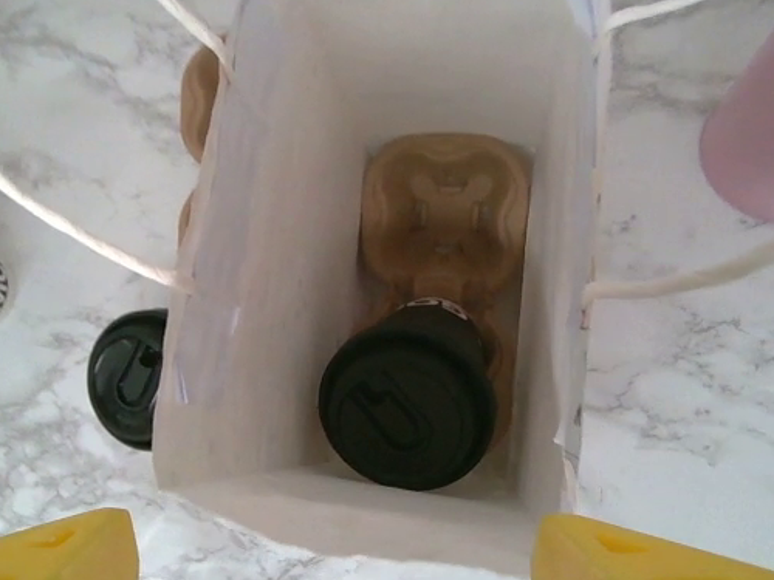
Query: If a grayscale depth render shows close things white and distant things black, which would be whiter, the brown cardboard carrier or the takeout coffee?
Result: the takeout coffee
Query: If this photo were flipped vertically, would the brown cardboard carrier appear on the left or right side of the gripper?
Result: right
Query: If this photo were flipped upside down, would the brown cardboard carrier appear below the takeout coffee?
Result: yes
Query: To touch the takeout coffee, would the camera have to travel farther than the brown cardboard carrier is from it?
Result: no
Query: Is the gripper's left side, from the camera's view, the side facing the brown cardboard carrier?
Result: no
